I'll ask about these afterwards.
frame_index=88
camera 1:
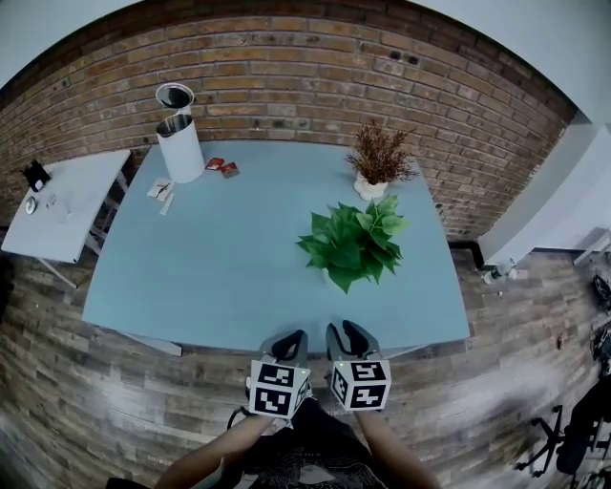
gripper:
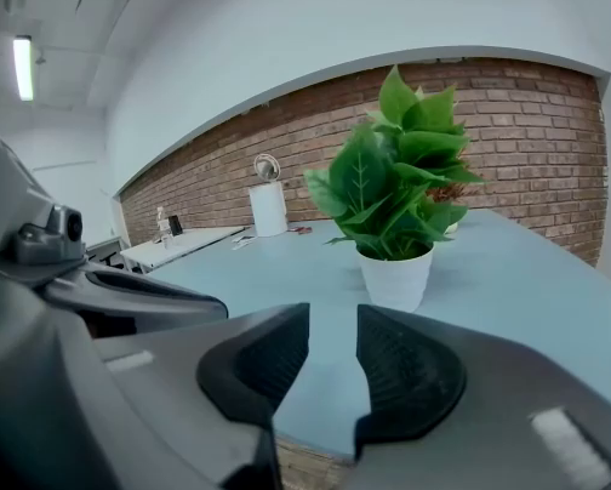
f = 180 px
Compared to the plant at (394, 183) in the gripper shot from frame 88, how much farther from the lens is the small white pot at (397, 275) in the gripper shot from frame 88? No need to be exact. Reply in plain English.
4 cm.
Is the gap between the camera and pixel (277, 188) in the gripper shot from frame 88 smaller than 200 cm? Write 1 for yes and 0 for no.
1
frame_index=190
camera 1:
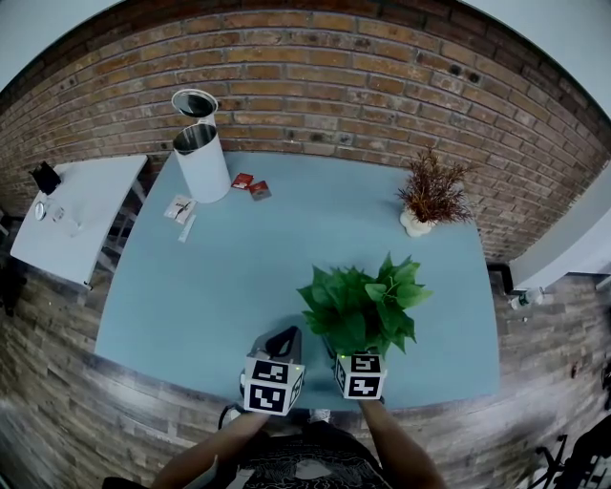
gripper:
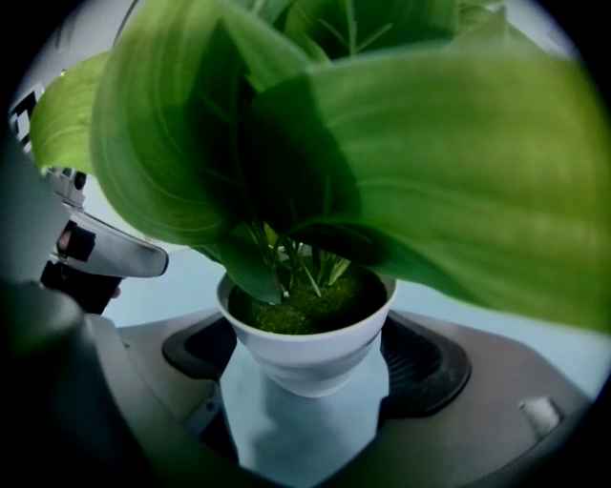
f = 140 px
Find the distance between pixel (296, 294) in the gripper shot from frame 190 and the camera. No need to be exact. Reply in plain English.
Around 10 cm.
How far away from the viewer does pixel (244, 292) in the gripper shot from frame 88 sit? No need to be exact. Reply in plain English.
Approximately 37 cm.
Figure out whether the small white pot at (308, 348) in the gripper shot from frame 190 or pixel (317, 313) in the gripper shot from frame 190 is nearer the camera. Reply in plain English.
The small white pot at (308, 348) in the gripper shot from frame 190 is nearer.
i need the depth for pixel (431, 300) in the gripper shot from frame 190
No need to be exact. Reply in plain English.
About 15 cm from the camera.
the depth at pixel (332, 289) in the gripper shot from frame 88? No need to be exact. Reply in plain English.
It's roughly 32 cm from the lens.
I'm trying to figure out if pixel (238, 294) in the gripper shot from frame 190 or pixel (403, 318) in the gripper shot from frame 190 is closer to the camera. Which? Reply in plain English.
Pixel (403, 318) in the gripper shot from frame 190 is nearer.
